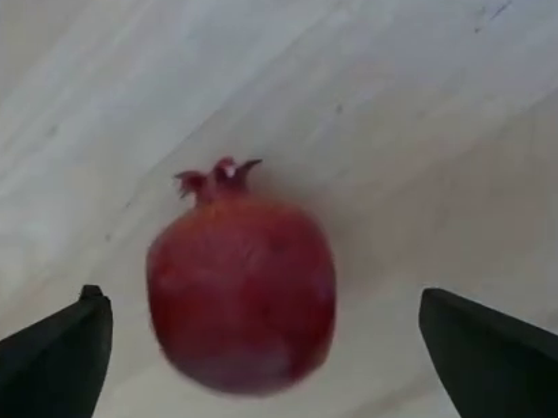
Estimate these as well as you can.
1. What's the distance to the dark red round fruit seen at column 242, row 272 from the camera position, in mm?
about 90mm
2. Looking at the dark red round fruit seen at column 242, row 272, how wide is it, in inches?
about 1.7in
